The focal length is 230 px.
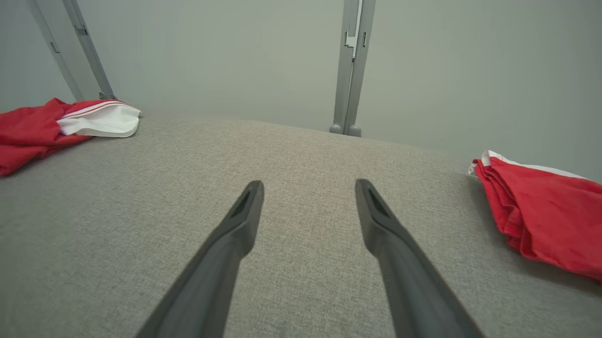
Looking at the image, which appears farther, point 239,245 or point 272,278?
point 272,278

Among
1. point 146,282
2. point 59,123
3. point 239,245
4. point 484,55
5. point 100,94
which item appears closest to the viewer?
point 239,245

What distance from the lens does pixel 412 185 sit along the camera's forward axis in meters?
0.29

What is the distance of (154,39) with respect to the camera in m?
0.75

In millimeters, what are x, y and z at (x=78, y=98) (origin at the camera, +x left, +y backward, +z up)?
(841, -842, 263)

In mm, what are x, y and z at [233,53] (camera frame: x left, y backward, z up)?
(201, -695, 347)

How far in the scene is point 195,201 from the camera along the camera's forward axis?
10.08 inches

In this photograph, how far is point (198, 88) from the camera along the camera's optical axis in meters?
0.81

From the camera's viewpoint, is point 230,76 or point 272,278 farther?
point 230,76

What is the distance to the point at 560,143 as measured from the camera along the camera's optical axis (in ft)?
1.83

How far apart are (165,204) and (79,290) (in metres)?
0.10

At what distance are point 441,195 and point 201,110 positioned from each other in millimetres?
825

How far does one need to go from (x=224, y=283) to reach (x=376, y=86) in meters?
0.67

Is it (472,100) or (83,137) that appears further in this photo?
(472,100)

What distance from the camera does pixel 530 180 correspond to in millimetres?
232

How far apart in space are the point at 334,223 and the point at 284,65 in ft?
1.86

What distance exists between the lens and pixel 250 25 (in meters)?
0.64

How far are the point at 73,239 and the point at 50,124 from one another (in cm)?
24.7

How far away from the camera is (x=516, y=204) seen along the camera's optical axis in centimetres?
21.1

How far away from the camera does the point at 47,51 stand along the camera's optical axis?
28.48 inches

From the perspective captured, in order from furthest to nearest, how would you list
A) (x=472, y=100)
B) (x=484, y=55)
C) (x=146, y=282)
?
(x=472, y=100) → (x=484, y=55) → (x=146, y=282)

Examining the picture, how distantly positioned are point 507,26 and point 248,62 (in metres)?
0.64

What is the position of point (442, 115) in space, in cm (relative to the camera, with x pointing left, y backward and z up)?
(-38.4, -62.0, 14.1)
